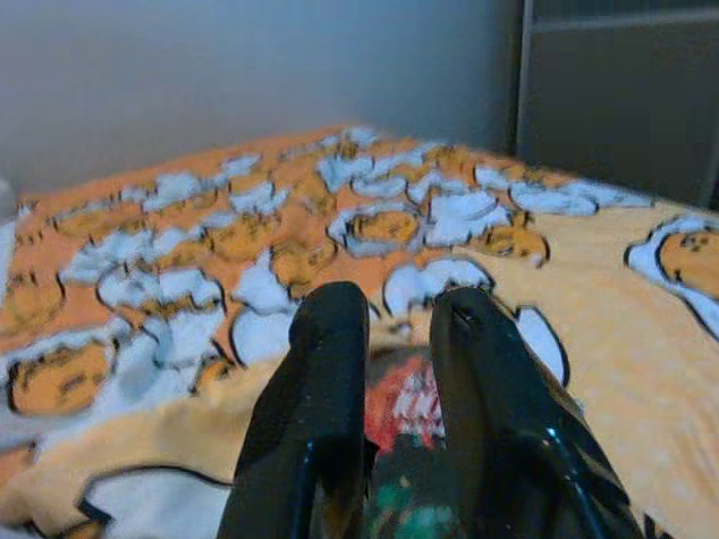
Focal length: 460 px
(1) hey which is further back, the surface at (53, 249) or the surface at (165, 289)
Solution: The surface at (53, 249).
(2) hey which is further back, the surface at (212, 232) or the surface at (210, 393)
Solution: The surface at (212, 232).
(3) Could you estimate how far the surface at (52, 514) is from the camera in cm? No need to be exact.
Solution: 27 cm.
